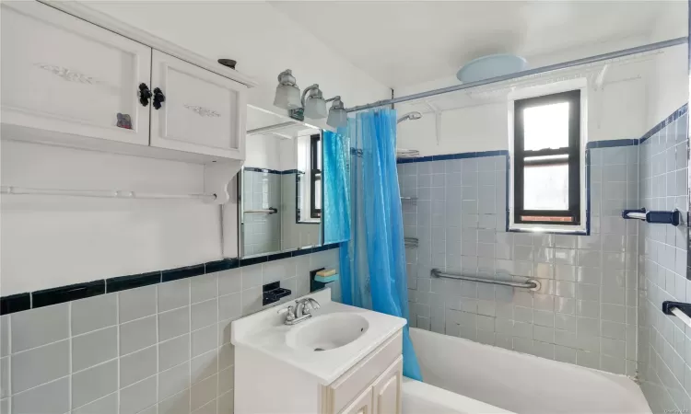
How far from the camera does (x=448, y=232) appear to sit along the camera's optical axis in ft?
7.29

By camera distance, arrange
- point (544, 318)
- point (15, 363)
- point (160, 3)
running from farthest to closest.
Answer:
1. point (544, 318)
2. point (160, 3)
3. point (15, 363)

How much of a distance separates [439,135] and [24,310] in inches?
92.0

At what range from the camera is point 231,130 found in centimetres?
106

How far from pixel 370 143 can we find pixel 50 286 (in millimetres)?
1490

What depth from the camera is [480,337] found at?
6.98 feet

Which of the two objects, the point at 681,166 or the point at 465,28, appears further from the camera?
the point at 465,28

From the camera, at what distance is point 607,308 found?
1764 millimetres

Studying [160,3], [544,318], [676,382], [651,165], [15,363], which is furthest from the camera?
[544,318]

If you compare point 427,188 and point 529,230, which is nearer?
point 529,230

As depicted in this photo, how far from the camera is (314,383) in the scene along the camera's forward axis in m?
1.01

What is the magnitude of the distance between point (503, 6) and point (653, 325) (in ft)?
5.97

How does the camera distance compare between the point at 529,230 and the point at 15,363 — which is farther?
the point at 529,230

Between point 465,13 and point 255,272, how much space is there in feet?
5.57

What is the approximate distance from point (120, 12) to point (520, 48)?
208 centimetres

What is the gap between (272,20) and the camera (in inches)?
58.7

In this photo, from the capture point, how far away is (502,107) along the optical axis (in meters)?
2.06

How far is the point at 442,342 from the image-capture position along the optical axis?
6.95 ft

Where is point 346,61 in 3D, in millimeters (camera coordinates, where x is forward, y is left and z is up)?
(1999, -10, 1010)

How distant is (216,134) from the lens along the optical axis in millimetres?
1011

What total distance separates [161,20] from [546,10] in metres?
1.79

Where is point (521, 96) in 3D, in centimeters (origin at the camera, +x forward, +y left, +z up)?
(206, -126, 79)

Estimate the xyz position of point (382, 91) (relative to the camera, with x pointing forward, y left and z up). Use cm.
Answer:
(238, -31, 95)
